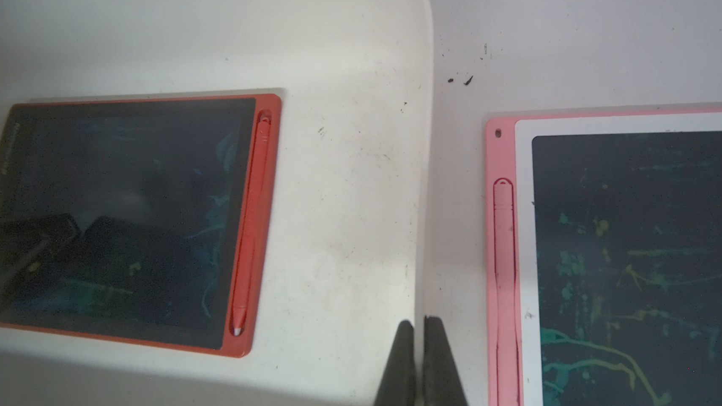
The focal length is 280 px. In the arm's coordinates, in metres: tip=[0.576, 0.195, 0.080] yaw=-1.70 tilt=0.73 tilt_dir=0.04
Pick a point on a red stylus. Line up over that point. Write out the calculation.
Red stylus: at (251, 219)
Spot straight below the gripper: (412, 306)
Error right in the image ≈ -0.087 m
Error up in the image ≈ 0.040 m
Image right, in the arm's axes = (cos(yaw), sin(yaw)) = (cos(-1.70), sin(-1.70)) = (-0.129, -0.992)
Image up, in the arm's axes = (-sin(yaw), cos(yaw)) = (0.992, -0.129)
Move = error right × image right + error up × image up = -0.087 × (-0.129, -0.992) + 0.040 × (0.992, -0.129) = (0.051, 0.081) m
Goal = tip + move = (0.576, 0.195) + (0.051, 0.081) = (0.627, 0.276) m
Length of the move = √(0.051² + 0.081²) = 0.096 m
Lined up to begin with (within 0.02 m)? 0.096 ≥ 0.02, so no
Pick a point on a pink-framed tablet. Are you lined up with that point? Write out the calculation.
Pink-framed tablet: at (635, 262)
Spot straight below the gripper: (412, 306)
Error right in the image ≈ 0.111 m
Error up in the image ≈ 0.022 m
Image right, in the arm's axes = (cos(yaw), sin(yaw)) = (cos(-1.70), sin(-1.70)) = (-0.129, -0.992)
Image up, in the arm's axes = (-sin(yaw), cos(yaw)) = (0.992, -0.129)
Move = error right × image right + error up × image up = 0.111 × (-0.129, -0.992) + 0.022 × (0.992, -0.129) = (0.008, -0.113) m
Goal = tip + move = (0.576, 0.195) + (0.008, -0.113) = (0.584, 0.082) m
Length of the move = √(0.008² + (-0.113)²) = 0.113 m
Lined up (within 0.02 m)? 0.113 ≥ 0.02, so no
